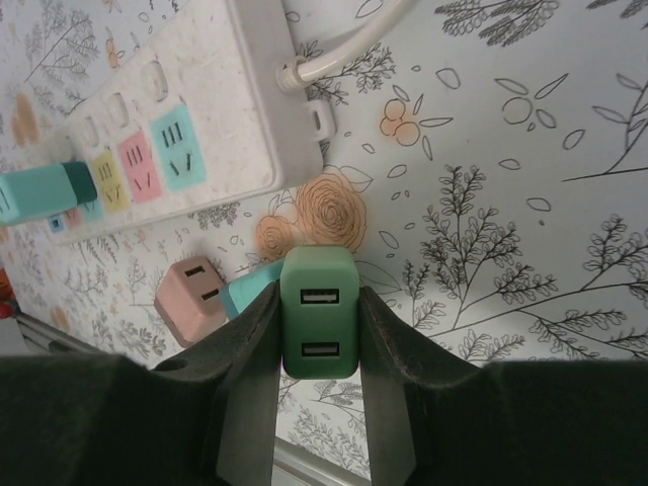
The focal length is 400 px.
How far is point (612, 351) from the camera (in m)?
0.122
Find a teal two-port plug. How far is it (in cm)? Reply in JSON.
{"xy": [320, 278], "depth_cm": 12.8}
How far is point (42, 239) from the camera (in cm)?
47.0
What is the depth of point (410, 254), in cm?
15.7
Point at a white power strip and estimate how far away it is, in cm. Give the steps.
Position in the image: (192, 129)
Endpoints: (155, 37), (199, 208)
Apparent size = sqrt((199 - 155)^2 + (208 - 37)^2) = 177 px
Physical size: about 7.5 cm
Depth = focal length * physical size / apparent size = 400 * 7.5 / 177 = 16.9 cm
